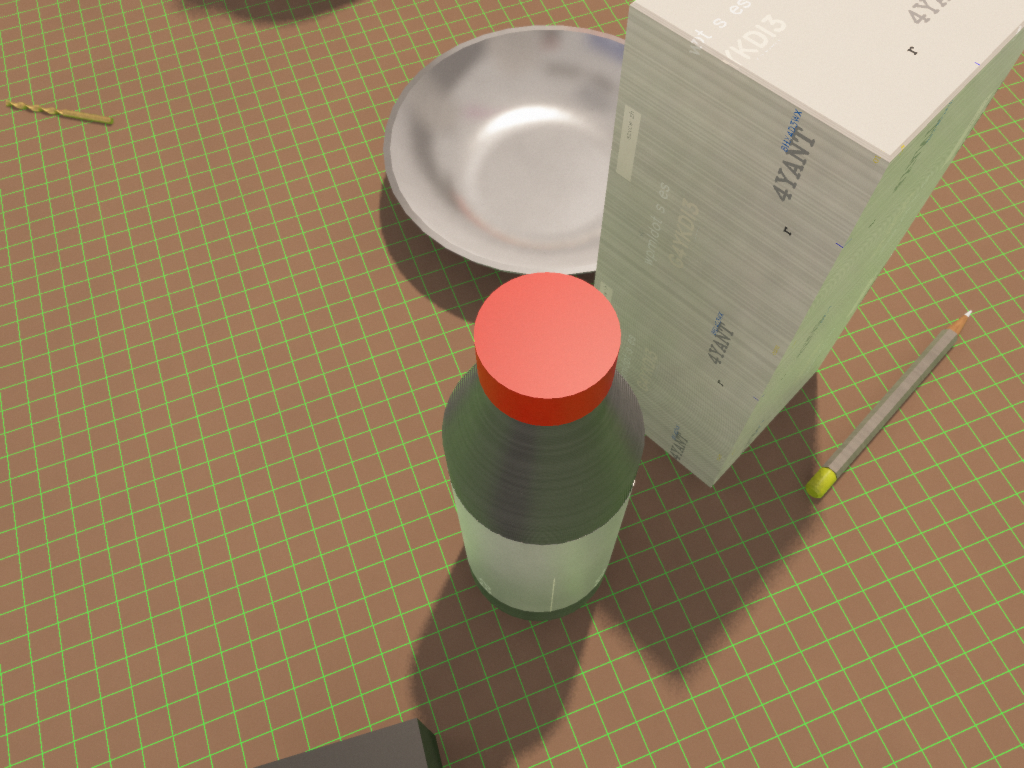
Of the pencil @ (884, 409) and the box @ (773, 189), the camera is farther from the pencil.
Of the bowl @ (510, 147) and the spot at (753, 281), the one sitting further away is the bowl @ (510, 147).
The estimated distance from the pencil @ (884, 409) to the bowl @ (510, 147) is 20.0 cm.
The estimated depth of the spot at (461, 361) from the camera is 34.6 cm.
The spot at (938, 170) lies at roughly 22.4 cm from the camera.
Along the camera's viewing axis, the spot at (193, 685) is 28.9 cm out.
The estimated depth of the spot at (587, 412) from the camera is 17.7 cm.
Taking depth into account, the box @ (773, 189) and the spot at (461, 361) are 17.9 cm apart.
